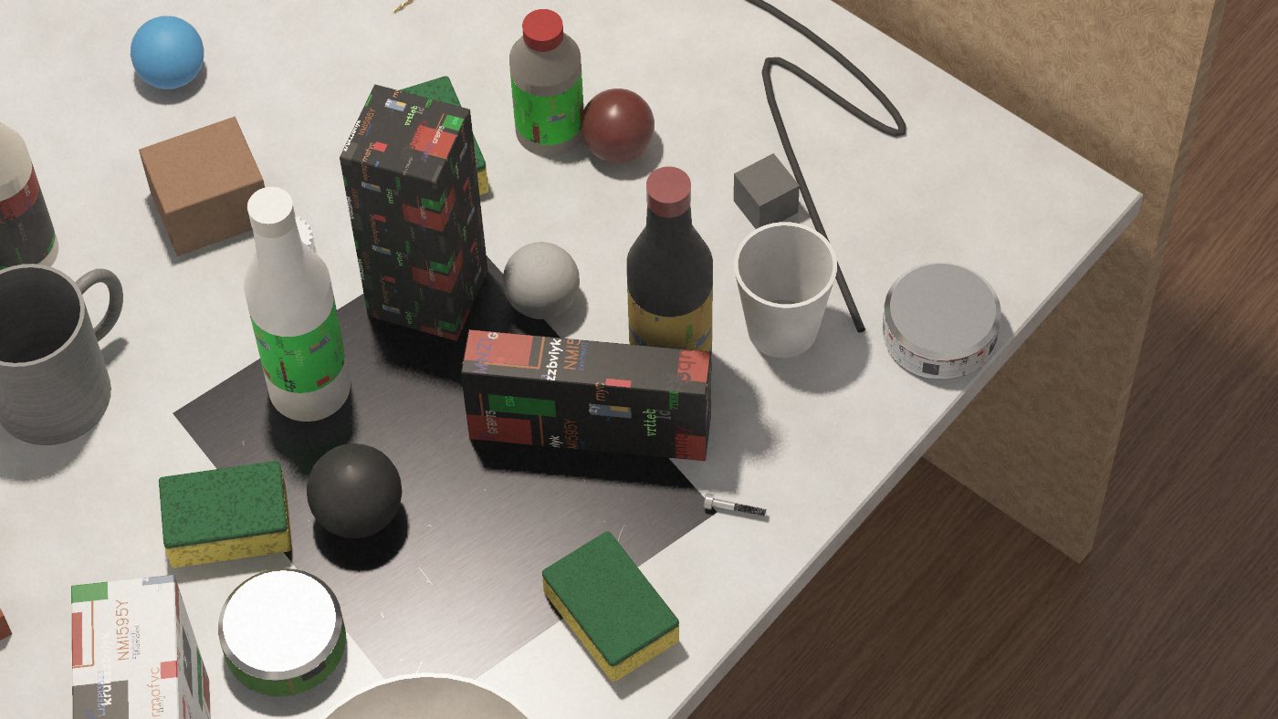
<question>Give the depth of the sponge at x=225, y=514 relative to the camera. A rough figure will do.</question>
<answer>2.0 m</answer>
<question>Need depth of the bottle at x=293, y=314 from the camera. A rough figure will do.</question>
<answer>2.0 m</answer>
<question>Pixel x=833, y=93 is less than 4 m from camera, true? Answer yes or no.</question>
<answer>Yes</answer>
<question>How far away does the cup at x=784, y=286 sit from the point where this was shot? A rough figure will do.</question>
<answer>2.1 m</answer>
<question>Distance of pixel x=1000, y=311 from the lens? A rough figure will do.</question>
<answer>2.1 m</answer>
<question>How far does the camera sit from pixel x=823, y=263? A rough figure will do.</question>
<answer>2.1 m</answer>
